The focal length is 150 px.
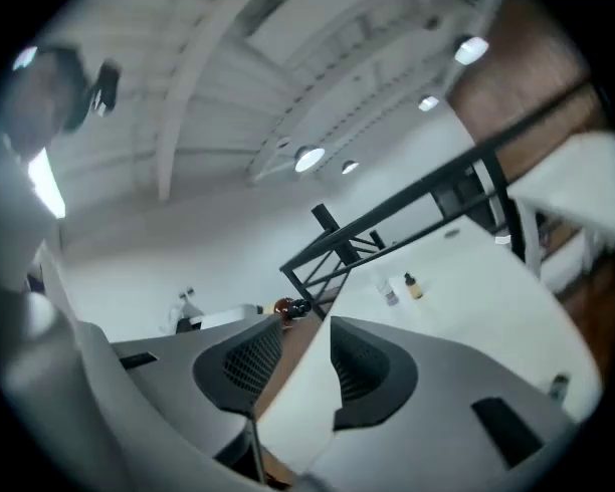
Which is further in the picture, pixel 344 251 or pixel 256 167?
pixel 256 167

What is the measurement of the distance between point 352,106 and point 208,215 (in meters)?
3.990

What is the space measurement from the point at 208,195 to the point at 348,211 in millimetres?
4870

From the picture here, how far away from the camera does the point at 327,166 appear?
5.509 meters

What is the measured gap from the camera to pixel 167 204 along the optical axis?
1.802 meters

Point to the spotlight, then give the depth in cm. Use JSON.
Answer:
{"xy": [309, 157], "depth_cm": 212.9}

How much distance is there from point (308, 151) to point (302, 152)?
81mm

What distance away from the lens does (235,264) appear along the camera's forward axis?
2.308m

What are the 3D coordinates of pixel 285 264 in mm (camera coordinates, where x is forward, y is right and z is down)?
(1186, -170, 147)

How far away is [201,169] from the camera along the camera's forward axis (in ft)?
7.053

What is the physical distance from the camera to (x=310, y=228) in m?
3.954

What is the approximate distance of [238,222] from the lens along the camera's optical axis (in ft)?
8.633

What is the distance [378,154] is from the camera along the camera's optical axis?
450.0cm

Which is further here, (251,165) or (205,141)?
(251,165)

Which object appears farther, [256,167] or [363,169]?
[363,169]

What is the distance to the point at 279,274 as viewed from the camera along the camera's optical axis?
2791 millimetres

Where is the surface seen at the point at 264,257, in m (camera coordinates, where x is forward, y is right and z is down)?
(2.724, -0.783, 0.214)

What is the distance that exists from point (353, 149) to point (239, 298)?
18.988 feet
